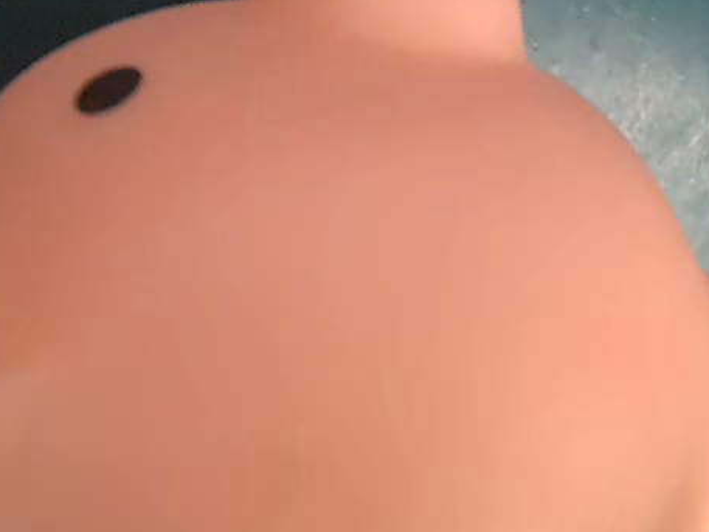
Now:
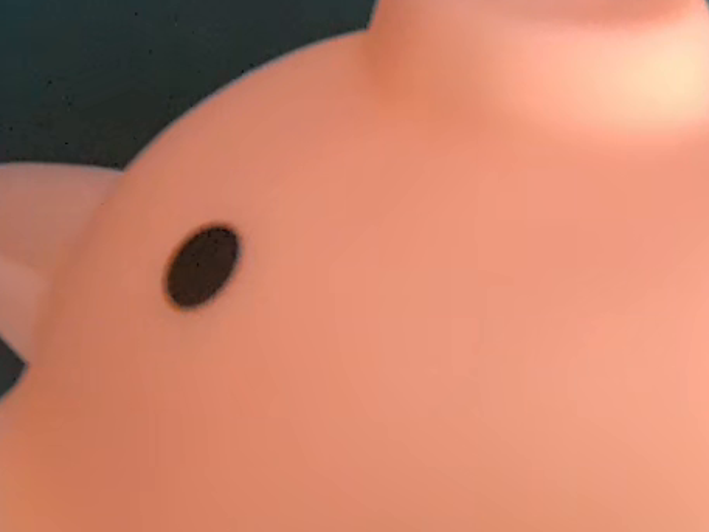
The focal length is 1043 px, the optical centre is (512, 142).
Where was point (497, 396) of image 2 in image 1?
moved
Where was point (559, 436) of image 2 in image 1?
moved
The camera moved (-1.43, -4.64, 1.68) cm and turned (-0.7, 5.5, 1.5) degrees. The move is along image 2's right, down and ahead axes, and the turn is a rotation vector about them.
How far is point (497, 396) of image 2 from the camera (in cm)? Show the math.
Same point in image 1: it moved, so can't triangulate
Depth ≈ 7.2 cm
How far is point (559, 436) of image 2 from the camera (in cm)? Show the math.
Same point in image 1: it moved, so can't triangulate
Depth ≈ 7.2 cm
